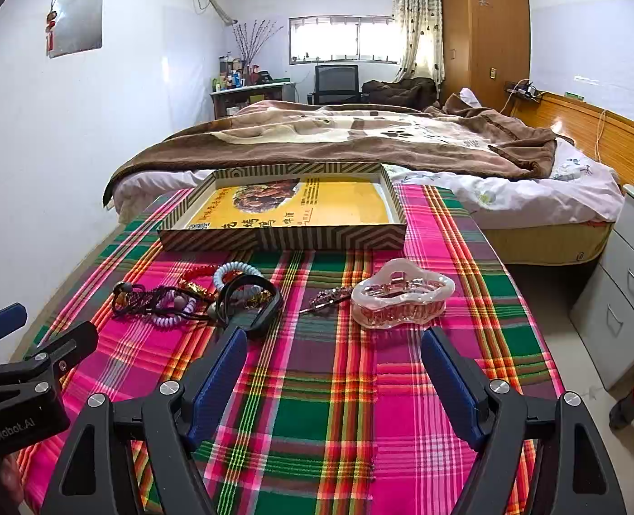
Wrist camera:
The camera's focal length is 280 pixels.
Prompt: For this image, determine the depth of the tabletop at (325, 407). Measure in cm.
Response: 17.9 cm

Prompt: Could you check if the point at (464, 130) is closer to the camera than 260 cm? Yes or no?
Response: Yes

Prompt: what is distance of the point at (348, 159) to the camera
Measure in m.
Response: 0.755 m

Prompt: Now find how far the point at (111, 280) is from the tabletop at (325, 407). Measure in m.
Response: 0.323 m

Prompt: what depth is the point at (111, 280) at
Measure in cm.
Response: 30.6 cm

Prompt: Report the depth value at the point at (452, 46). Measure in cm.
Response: 170.1 cm

